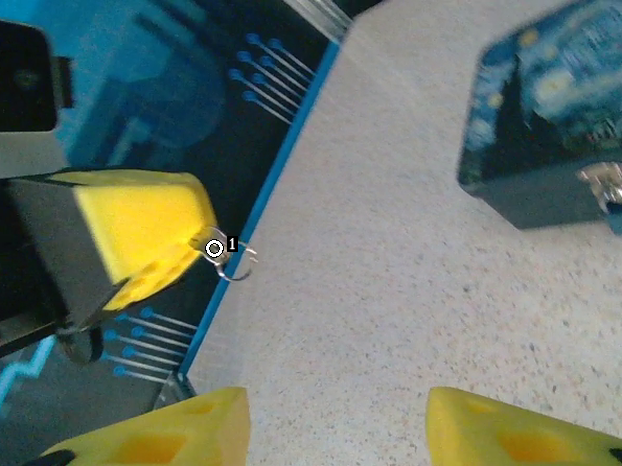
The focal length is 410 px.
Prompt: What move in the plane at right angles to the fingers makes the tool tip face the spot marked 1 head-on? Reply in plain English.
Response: Needs 0.043 m left and 0.009 m up to point at the spot marked 1.

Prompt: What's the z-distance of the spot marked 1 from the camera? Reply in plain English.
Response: The spot marked 1 sits about 0.148 m away.

